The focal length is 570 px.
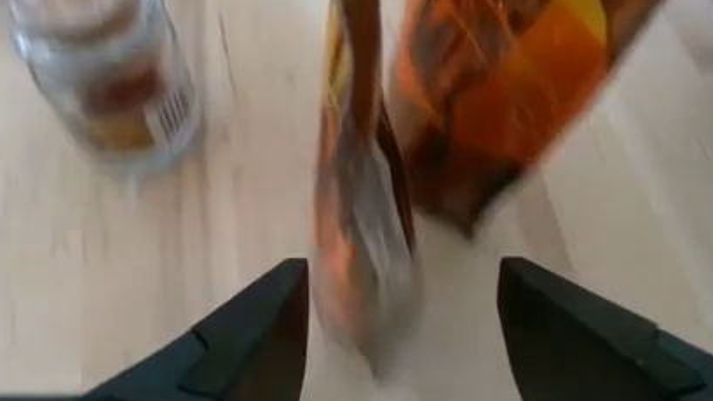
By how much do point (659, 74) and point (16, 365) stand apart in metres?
0.233

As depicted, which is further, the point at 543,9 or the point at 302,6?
the point at 302,6

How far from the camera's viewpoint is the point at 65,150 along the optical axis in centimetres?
18.5

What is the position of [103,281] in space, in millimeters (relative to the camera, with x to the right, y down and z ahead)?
(-74, 24, 165)

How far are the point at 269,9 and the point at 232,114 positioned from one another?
2.00 inches

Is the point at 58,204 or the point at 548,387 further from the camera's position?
the point at 58,204

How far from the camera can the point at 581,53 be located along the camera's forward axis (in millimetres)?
110

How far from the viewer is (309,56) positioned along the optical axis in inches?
8.15

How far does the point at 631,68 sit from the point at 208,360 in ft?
0.660

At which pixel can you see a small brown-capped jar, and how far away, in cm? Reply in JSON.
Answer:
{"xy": [110, 47], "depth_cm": 14.4}

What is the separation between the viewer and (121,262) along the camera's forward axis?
167 mm

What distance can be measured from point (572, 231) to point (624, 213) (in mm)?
19

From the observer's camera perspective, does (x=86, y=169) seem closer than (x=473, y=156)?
No

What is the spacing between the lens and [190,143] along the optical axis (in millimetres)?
188

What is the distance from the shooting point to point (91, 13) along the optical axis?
5.49 inches

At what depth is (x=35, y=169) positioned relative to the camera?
181mm

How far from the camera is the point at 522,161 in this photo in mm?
144

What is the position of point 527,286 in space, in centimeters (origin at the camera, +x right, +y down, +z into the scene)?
(2.7, 1.4, 9.1)
